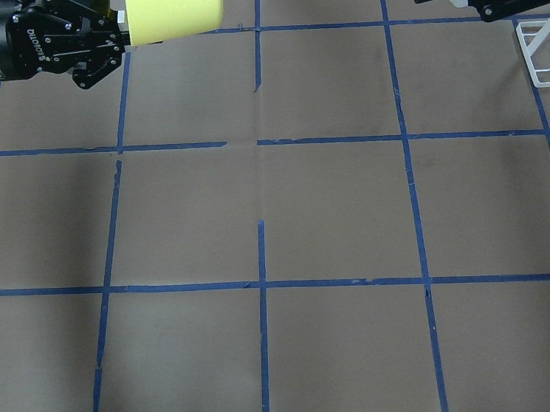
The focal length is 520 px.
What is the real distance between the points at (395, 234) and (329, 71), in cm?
31.6
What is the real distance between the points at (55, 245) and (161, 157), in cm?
22.1
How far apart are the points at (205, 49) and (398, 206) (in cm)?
44.9
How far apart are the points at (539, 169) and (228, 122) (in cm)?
51.7
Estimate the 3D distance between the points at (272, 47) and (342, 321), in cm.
49.6
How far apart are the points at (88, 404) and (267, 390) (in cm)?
25.5
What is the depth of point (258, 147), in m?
0.878
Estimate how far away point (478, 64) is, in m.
0.919
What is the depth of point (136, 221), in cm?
83.8
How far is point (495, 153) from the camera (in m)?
0.852
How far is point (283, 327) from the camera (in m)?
0.758
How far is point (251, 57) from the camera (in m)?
0.953
